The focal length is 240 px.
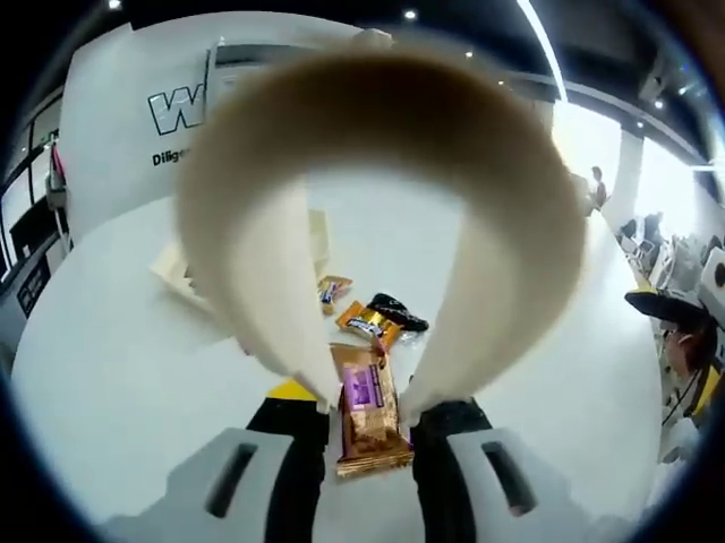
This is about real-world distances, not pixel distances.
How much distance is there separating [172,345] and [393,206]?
1.289ft

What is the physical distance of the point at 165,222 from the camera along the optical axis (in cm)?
36.2

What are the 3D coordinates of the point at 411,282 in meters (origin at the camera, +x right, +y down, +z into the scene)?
(0.042, 0.010, 0.225)

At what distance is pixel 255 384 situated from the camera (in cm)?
12.5

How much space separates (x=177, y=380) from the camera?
0.369 feet

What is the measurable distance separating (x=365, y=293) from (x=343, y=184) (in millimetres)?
426

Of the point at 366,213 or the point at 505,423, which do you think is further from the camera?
the point at 366,213

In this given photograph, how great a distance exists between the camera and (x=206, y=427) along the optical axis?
0.092 m

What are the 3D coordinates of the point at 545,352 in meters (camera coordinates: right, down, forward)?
(0.145, 0.066, 0.148)

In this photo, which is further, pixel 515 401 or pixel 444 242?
pixel 444 242

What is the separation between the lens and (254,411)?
109 millimetres

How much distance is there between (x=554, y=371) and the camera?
5.13 inches

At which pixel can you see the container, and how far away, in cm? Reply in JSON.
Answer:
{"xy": [176, 269], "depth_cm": 19.4}

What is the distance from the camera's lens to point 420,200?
0.467 metres

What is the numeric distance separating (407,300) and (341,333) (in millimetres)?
68

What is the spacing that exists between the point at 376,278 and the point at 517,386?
0.155 meters

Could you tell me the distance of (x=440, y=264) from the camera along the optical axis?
25.7 cm

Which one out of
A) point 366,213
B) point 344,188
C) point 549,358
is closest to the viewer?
point 549,358
